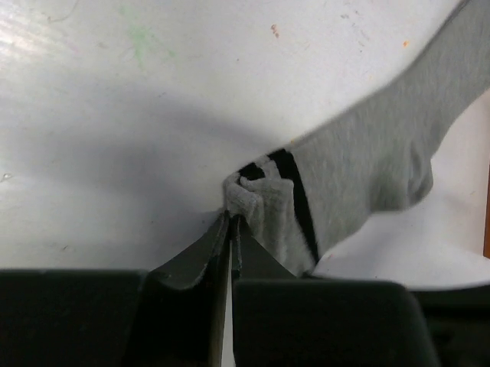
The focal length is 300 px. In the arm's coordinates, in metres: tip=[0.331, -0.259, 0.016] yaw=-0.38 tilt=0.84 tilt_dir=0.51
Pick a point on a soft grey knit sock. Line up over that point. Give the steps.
Soft grey knit sock: at (308, 194)
Going straight down, the gripper lands at: (226, 217)
Gap right in the picture ≈ 0.054 m
Gap up in the picture ≈ 0.005 m
Picture right, in the arm's axes = (cos(yaw), sin(yaw)) = (cos(-0.38), sin(-0.38)) = (0.929, -0.371)
Picture up, in the arm's axes = (-sin(yaw), cos(yaw)) = (0.371, 0.929)
Move = gap right · picture right + gap up · picture up = 0.054 · (0.929, -0.371) + 0.005 · (0.371, 0.929) = (0.052, -0.015) m
New position = tip + move = (0.331, -0.259) + (0.052, -0.015) = (0.383, -0.274) m
Distance to move = √(0.052² + (-0.015)²) = 0.054 m
Lined up already (within 0.02 m)? 0.054 ≥ 0.02, so no
